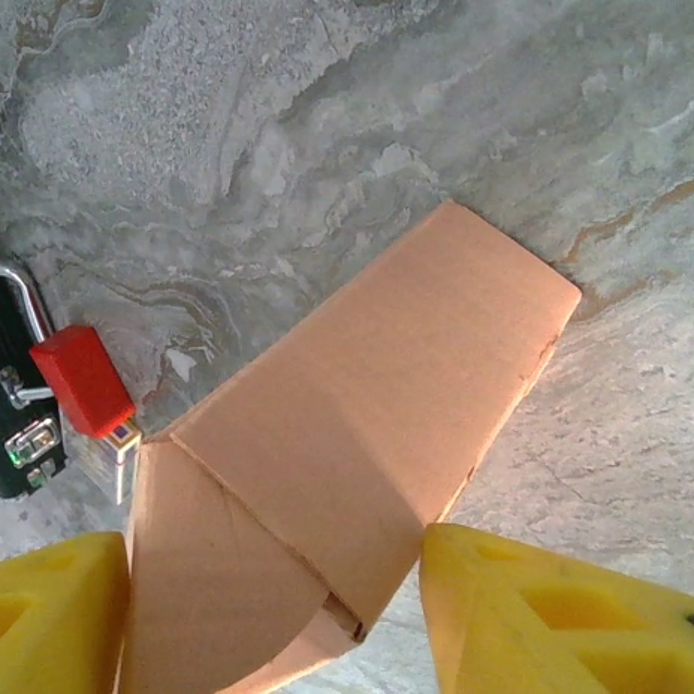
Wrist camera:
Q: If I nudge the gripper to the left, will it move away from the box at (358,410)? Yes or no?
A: yes
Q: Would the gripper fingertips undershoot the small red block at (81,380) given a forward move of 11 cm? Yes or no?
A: yes
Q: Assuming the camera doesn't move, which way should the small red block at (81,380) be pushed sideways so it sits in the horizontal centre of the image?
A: right
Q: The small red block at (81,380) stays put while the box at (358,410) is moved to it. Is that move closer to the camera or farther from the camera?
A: farther
